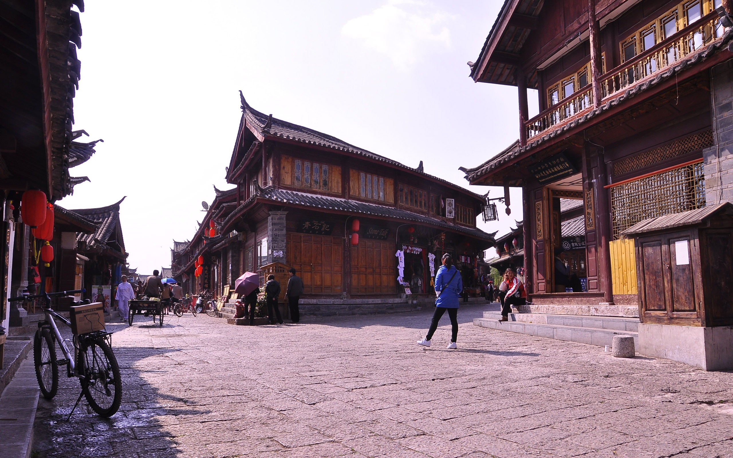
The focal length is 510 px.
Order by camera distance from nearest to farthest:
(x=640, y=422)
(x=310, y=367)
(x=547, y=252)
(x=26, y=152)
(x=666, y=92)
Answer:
(x=640, y=422) < (x=26, y=152) < (x=310, y=367) < (x=666, y=92) < (x=547, y=252)

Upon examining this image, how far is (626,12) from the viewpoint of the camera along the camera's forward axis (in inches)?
419

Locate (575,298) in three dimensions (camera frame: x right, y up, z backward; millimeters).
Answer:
(4471, -1490, -10859)

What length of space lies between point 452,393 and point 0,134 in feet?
16.3

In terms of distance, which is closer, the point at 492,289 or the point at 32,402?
the point at 32,402

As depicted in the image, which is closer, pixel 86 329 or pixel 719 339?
pixel 86 329

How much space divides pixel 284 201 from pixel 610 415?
13216mm

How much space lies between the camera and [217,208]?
1242 inches

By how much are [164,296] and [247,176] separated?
7.19 m

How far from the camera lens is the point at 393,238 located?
2080 centimetres

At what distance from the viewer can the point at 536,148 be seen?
11.1 meters

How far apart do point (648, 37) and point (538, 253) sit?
17.1 ft

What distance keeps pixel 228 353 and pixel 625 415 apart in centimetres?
585

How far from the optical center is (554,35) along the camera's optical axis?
486 inches

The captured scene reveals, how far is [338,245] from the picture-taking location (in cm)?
1897

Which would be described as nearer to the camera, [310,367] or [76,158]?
[310,367]

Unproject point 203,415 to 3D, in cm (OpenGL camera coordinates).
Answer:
(-133, -153, -415)

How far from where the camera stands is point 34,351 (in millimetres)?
5004

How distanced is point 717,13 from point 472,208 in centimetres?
2224

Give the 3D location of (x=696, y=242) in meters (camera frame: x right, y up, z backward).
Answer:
(4.17, -0.17, -6.42)

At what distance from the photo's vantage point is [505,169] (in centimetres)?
1269

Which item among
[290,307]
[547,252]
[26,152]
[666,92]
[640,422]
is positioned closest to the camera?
[640,422]

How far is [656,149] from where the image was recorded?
938 cm
